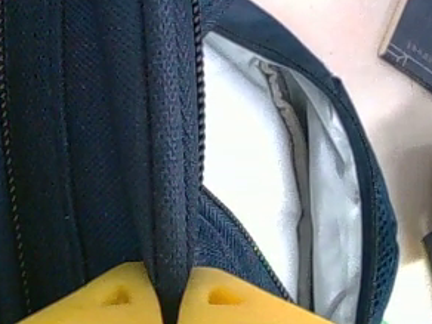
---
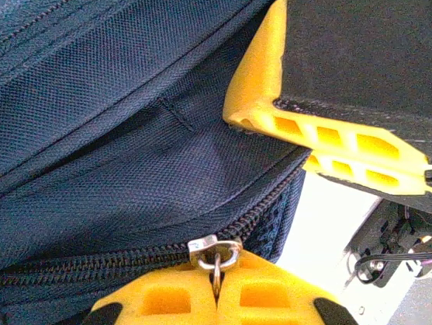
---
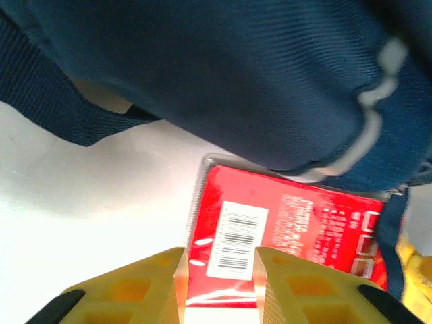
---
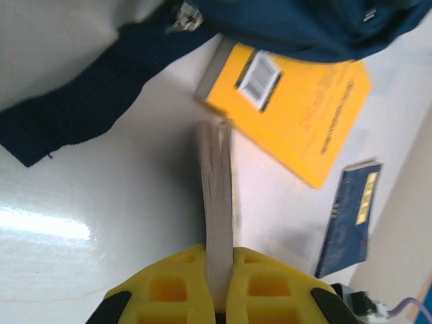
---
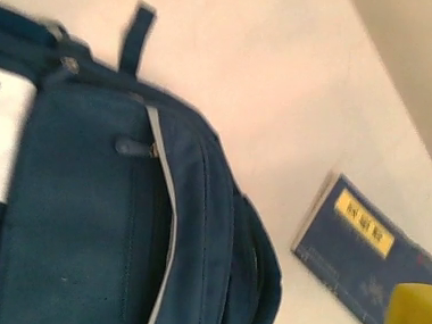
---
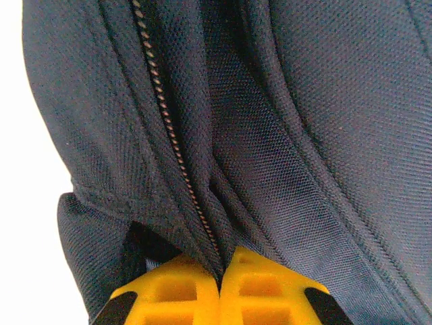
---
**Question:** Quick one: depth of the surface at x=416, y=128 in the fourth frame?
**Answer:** 605 mm.

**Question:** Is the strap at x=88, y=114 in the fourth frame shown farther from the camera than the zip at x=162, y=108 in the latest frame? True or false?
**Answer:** True.

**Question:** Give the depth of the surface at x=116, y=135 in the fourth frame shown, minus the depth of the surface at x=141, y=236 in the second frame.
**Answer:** 65 mm.

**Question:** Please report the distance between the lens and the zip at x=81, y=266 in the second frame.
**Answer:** 74 mm.

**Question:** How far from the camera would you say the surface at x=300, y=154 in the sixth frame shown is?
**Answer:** 83 mm.

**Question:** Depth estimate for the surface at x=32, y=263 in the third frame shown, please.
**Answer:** 109 mm.

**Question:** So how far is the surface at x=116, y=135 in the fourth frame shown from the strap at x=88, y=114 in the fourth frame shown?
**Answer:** 24 mm.

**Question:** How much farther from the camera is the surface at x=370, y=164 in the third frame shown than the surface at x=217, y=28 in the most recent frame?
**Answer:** 26 mm.

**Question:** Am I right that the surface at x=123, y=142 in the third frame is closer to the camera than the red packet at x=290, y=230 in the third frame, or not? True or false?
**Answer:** True.

